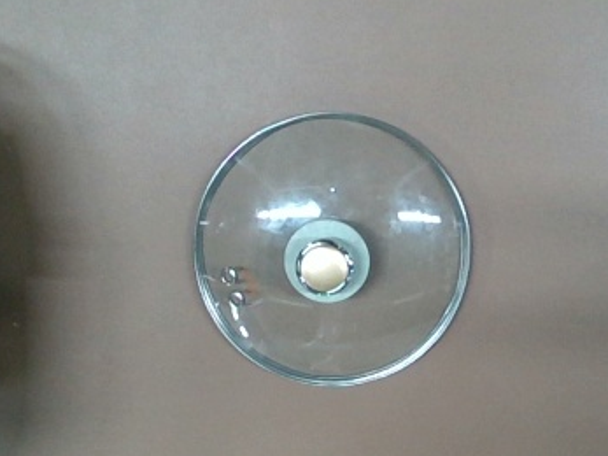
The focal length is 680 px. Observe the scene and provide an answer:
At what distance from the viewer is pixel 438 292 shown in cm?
58.9

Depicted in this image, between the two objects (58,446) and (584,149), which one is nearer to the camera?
(584,149)

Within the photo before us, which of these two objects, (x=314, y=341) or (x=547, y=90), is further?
(x=314, y=341)

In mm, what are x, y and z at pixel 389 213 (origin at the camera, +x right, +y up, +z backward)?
(74, 12, -584)

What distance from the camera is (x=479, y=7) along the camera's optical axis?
21.91 inches

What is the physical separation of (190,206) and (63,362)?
0.192 metres

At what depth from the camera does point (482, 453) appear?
609 millimetres

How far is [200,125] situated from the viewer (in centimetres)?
59.3

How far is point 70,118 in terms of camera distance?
0.604m

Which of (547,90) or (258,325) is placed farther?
(258,325)

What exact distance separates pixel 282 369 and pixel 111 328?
0.162 metres

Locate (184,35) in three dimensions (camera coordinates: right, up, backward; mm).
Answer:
(-98, 159, -584)

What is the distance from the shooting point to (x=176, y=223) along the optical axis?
60.9 centimetres

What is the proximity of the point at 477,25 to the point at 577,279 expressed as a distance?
233 millimetres

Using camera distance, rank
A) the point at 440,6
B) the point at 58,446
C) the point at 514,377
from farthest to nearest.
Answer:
the point at 58,446, the point at 514,377, the point at 440,6

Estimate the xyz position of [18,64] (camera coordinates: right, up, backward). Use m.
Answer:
(-0.241, 0.138, -0.602)

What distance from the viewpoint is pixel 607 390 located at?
1.932 ft

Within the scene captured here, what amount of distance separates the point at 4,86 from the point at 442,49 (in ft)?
1.224

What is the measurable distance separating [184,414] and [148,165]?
0.231m

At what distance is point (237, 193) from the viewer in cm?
59.6

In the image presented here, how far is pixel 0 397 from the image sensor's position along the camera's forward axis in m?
0.650

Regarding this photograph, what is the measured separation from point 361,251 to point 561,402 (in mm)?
235

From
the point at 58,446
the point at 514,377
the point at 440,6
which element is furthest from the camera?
the point at 58,446
